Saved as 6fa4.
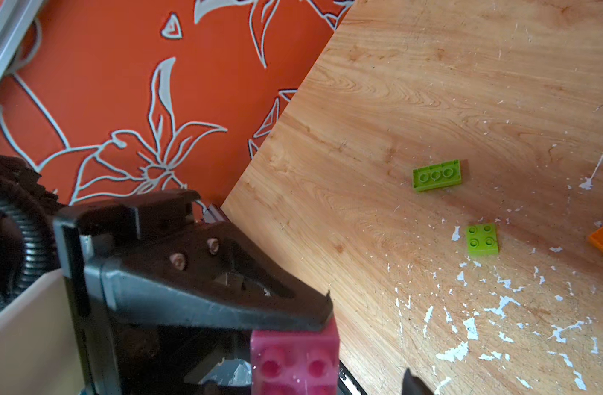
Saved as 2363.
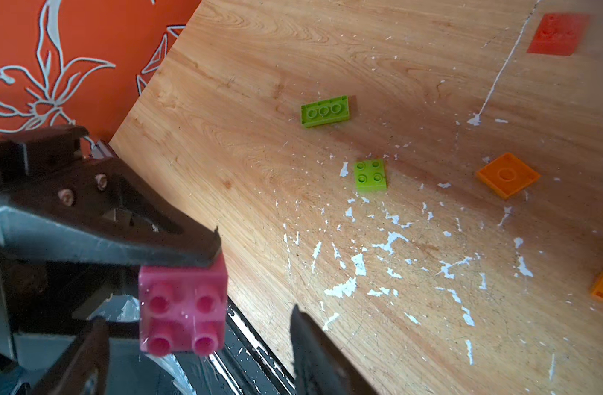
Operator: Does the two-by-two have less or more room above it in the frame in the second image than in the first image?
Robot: Less.
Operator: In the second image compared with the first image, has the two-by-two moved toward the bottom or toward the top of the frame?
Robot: Toward the top.
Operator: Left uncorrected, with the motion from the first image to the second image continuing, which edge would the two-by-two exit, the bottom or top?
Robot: Top.
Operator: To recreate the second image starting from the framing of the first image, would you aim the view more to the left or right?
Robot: Right.
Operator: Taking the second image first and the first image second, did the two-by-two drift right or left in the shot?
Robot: Right.
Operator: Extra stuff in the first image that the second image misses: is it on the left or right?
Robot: Left.
